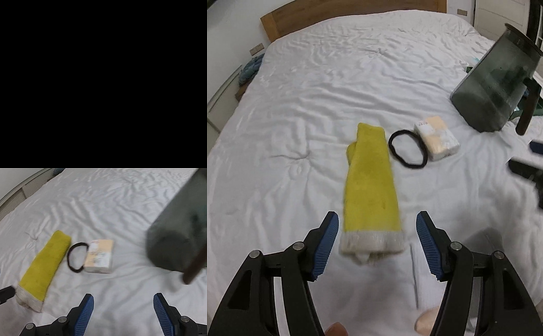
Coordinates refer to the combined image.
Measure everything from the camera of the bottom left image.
Query: What's the camera's distance to the spot at (67, 184)? Roughly is fine.
Result: 547 millimetres
Query: I'd like the distance from the camera to the spot at (160, 208). Roughly is fine.
Result: 299 millimetres
Query: Need depth of the spot at (157, 325) from the camera. Roughly is fine.
Result: 141 millimetres
Query: What's the distance from my viewpoint to the spot at (133, 168)? Roughly is fine.
Result: 610 millimetres
Query: Please report the distance between the lens and the spot at (82, 244). Roughly is fine.
Result: 257 millimetres
Query: Please report the distance between the lens and the spot at (111, 282). Roughly is fine.
Result: 198 millimetres
Query: Can you tell how far the spot at (82, 311) is from the camera? Roughly is fine.
Result: 82 millimetres
